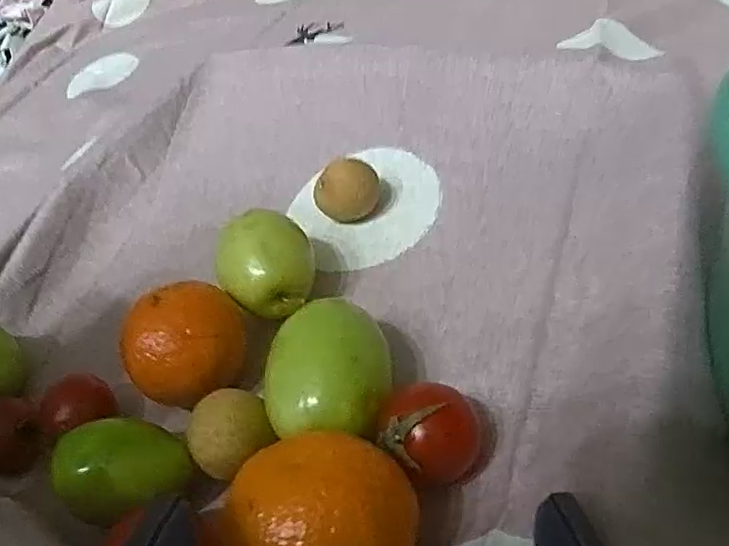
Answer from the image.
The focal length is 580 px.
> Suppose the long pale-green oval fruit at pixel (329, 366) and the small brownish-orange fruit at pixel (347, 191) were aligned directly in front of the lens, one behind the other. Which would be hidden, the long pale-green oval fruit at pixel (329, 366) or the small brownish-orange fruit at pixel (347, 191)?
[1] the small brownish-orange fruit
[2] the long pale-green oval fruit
1
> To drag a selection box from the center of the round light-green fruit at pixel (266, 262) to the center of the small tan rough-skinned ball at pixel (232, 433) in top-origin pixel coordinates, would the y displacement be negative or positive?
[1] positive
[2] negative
1
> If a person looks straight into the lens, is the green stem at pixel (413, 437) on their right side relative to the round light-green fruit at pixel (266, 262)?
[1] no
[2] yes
1
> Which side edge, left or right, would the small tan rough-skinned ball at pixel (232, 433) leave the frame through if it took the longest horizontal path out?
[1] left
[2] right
2
